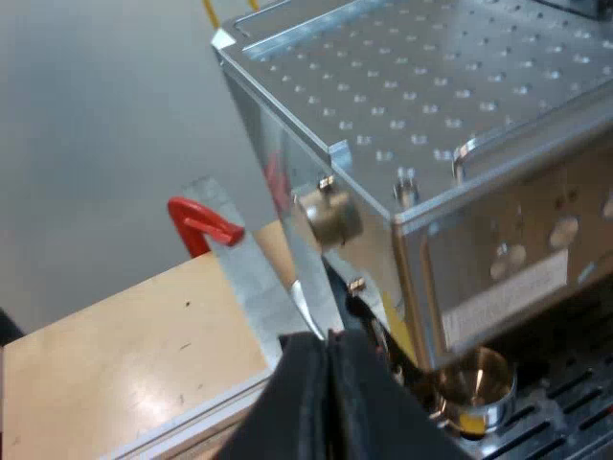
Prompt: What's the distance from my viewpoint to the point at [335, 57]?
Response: Estimated at 0.339 m.

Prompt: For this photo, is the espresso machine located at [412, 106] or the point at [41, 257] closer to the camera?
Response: The espresso machine located at [412, 106] is in front.

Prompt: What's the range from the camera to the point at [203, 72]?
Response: Depth: 1.054 m.

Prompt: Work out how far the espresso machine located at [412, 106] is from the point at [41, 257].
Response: Approximately 1.044 m.

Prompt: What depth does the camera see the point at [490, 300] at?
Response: Approximately 0.264 m.

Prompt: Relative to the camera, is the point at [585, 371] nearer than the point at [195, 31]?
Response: Yes

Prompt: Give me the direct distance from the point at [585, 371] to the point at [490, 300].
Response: Best guess: 0.228 m.

